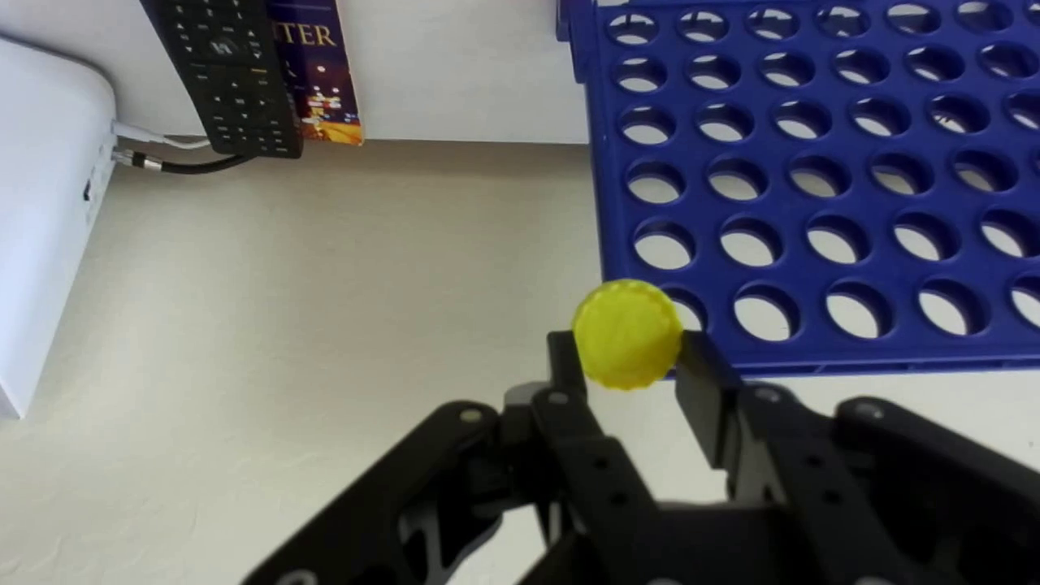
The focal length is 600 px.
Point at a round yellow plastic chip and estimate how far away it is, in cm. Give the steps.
Pixel: (626, 326)
Edges: (614, 281), (643, 387)
Apparent span = sqrt((643 - 614)^2 + (387 - 281)^2) = 110 px
Actual span: about 3.2 cm
Distance = focal length * actual span / apparent span = 600 * 3.2 / 110 = 17.5 cm
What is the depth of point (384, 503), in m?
0.09
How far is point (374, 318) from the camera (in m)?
0.44
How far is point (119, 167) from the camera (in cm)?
47.5
